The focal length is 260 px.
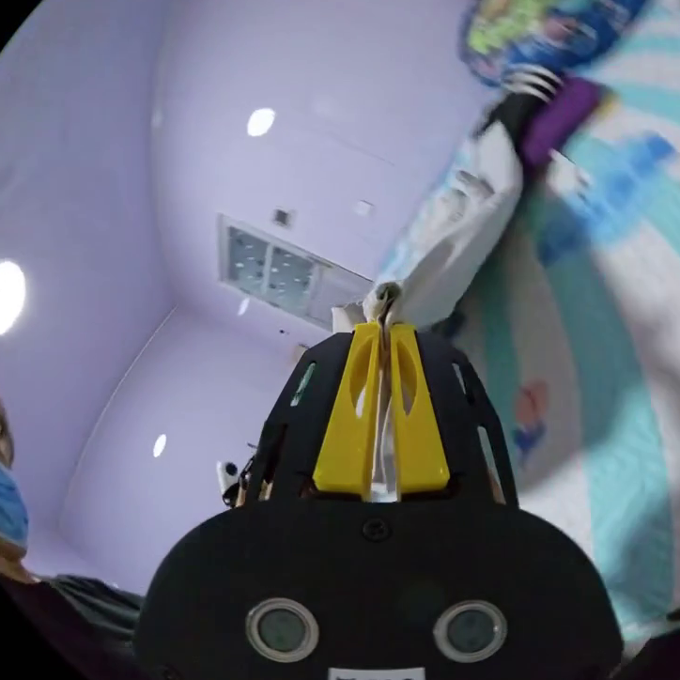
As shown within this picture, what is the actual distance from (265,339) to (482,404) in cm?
346.4

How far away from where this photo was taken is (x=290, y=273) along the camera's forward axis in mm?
2346

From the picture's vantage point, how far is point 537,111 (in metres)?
0.276

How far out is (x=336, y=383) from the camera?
0.086 m

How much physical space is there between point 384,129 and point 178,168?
5.402ft

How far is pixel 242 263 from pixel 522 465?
8.500ft

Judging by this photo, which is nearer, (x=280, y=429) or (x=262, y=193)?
(x=280, y=429)

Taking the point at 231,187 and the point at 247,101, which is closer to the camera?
the point at 247,101

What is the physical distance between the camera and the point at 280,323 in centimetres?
302.1

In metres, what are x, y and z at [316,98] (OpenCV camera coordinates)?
(-0.191, -1.324, 1.086)

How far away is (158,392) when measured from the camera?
9.056 ft

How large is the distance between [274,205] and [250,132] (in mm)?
558

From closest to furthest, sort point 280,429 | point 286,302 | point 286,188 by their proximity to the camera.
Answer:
point 280,429 → point 286,188 → point 286,302

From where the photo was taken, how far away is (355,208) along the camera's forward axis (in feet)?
5.377

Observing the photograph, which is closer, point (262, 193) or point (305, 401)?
point (305, 401)

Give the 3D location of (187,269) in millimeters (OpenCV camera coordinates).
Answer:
(-1733, -754, 2654)

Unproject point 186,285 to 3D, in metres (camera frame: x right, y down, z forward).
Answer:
(-1.899, -0.622, 2.926)

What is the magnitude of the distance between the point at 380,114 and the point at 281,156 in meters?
0.692

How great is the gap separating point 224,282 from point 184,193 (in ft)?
3.375

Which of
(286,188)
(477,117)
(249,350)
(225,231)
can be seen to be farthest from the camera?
(249,350)

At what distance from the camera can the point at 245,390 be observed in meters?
3.135

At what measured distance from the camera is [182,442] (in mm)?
2626

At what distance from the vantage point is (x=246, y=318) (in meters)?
3.118
